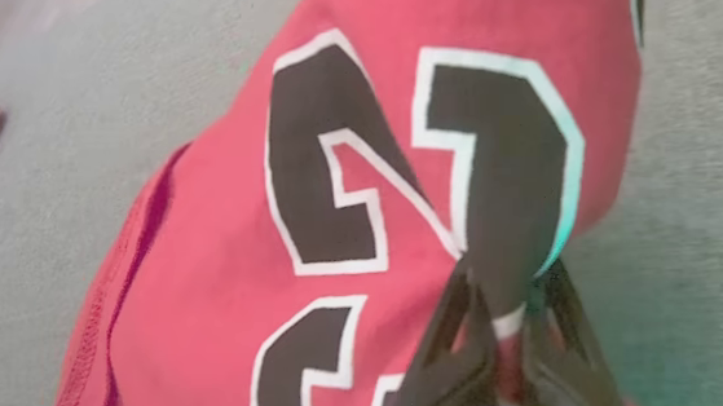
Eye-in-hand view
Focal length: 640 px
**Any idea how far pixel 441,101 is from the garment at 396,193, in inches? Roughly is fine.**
1 in

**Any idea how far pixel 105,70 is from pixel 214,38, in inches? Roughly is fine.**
4 in

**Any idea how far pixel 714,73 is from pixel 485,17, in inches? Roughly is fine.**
4 in

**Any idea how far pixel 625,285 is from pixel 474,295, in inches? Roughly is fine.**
3 in

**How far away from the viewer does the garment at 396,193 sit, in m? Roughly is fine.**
0.12 m

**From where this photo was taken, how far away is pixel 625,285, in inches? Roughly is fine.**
6 in

